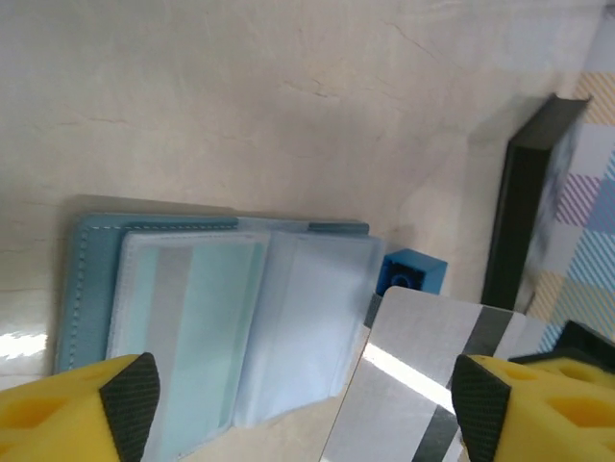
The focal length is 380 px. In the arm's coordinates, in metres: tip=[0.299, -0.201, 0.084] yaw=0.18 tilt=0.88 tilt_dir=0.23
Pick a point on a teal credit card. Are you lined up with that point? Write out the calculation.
Teal credit card: at (197, 322)
Spot straight below the gripper: (175, 296)
Error right in the image ≈ 0.007 m
Error up in the image ≈ -0.016 m
Image right, in the arm's axes = (cos(yaw), sin(yaw)) = (cos(0.18), sin(0.18)) = (0.984, 0.179)
Image up, in the arm's axes = (-sin(yaw), cos(yaw)) = (-0.179, 0.984)
Move = error right * image right + error up * image up = 0.007 * (0.984, 0.179) + (-0.016) * (-0.179, 0.984) = (0.010, -0.014) m
Goal = tip + move = (0.299, -0.201) + (0.010, -0.014) = (0.309, -0.215) m
Distance to move = sqrt(0.010^2 + (-0.014)^2) = 0.017 m
Lined up (within 0.02 m)? 0.017 < 0.02, so yes
